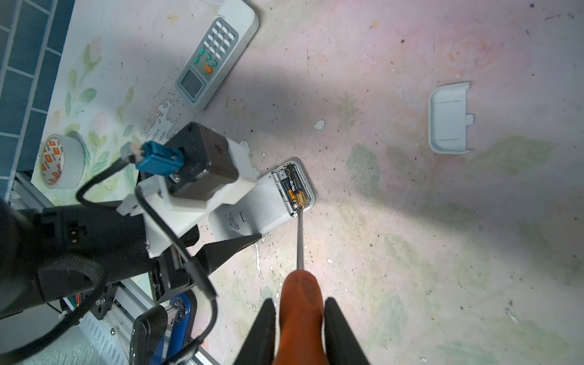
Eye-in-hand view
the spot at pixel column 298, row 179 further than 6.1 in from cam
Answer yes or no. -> yes
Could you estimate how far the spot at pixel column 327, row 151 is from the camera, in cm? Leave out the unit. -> 22.3
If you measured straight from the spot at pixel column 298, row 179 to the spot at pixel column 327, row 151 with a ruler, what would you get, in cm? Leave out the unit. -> 4.3
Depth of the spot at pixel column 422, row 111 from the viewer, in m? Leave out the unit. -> 0.193
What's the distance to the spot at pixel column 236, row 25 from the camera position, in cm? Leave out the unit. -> 24.9
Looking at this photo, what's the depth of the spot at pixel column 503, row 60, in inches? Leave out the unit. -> 6.9
